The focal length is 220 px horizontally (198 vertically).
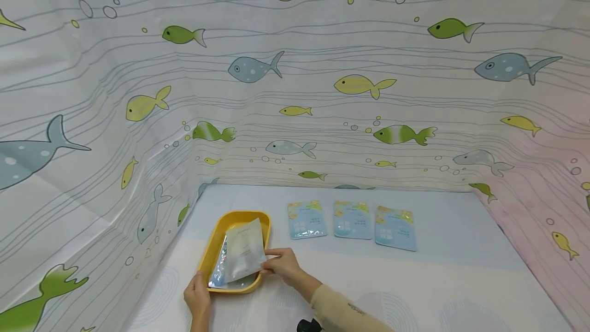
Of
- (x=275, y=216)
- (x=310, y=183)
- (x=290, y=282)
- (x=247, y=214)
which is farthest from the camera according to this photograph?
(x=310, y=183)

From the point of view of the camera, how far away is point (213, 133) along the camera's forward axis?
0.66m

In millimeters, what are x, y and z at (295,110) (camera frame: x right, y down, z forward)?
(-10, -175, 608)

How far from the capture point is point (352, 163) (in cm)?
72.4

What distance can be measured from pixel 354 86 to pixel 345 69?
5.1 centimetres

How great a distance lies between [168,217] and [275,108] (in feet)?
1.49

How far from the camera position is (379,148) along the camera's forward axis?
2.212 feet

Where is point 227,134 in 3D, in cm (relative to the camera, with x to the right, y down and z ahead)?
(-21.4, -10.6, 64.9)

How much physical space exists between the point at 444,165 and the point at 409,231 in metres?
0.27

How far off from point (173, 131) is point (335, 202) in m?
0.56

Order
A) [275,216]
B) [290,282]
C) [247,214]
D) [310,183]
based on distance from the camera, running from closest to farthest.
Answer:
[290,282]
[247,214]
[275,216]
[310,183]

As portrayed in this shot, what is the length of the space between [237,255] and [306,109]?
18.63 inches

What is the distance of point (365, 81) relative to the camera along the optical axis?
0.54 metres

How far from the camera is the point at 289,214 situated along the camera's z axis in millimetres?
730

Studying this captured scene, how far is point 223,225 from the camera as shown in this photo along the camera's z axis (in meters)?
0.64

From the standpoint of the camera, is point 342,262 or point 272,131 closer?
point 342,262

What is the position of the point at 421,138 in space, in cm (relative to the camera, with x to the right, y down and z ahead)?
(36.2, -9.1, 64.0)

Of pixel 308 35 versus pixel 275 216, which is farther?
pixel 275 216

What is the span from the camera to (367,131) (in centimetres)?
63.7

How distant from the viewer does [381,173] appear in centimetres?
75.1

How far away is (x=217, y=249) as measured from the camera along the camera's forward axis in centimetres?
60.9

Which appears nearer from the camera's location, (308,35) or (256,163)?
(308,35)

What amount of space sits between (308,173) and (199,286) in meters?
0.48
